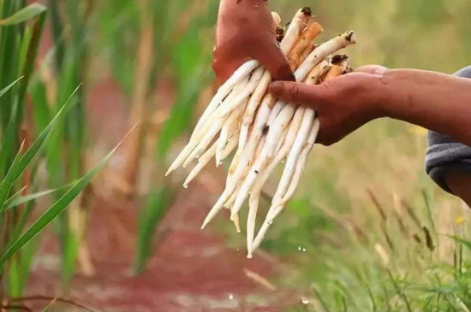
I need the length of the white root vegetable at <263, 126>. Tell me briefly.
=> Best guess, 35 cm.
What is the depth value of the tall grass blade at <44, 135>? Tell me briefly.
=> Maybe 188 cm.
